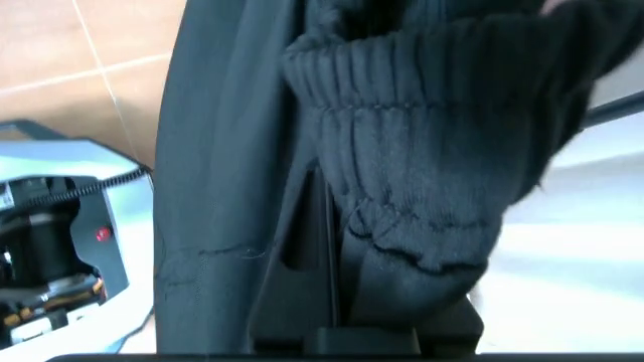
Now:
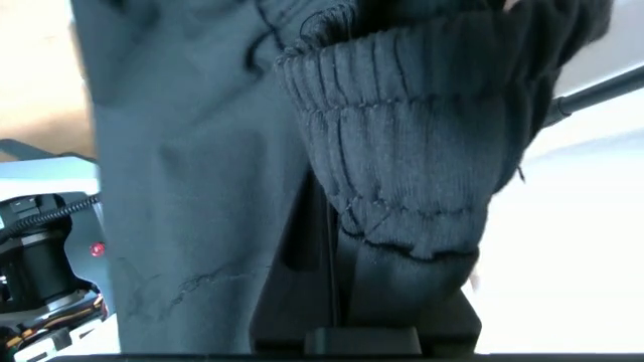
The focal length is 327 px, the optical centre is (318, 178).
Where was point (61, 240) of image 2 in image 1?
[68, 223]
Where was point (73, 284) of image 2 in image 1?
[75, 267]
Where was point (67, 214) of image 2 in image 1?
[76, 197]
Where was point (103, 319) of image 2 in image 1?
[101, 303]
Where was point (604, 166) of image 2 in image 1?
[612, 190]
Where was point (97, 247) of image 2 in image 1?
[102, 232]
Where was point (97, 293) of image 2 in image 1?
[97, 277]
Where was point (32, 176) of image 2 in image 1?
[46, 157]
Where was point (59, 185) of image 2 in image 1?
[71, 168]
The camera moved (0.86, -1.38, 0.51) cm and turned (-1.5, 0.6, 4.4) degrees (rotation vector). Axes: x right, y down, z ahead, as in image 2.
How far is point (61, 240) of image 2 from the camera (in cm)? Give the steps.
Match in image 1: (68, 223)
Lens distortion: small
Without the rotation = (68, 223) rotated by (1.5, -0.6, -4.4) degrees = (67, 234)
Shift in x = 67 − 61 = 6 px, too small to triangulate
Depth by eye ≈ 72.8 cm
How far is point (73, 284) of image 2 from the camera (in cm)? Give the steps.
Match in image 1: (75, 267)
Lens distortion: small
Without the rotation = (75, 267) rotated by (1.5, -0.6, -4.4) degrees = (79, 277)
Shift in y = 277 − 284 = -7 px, too small to triangulate
Depth by eye ≈ 72.4 cm
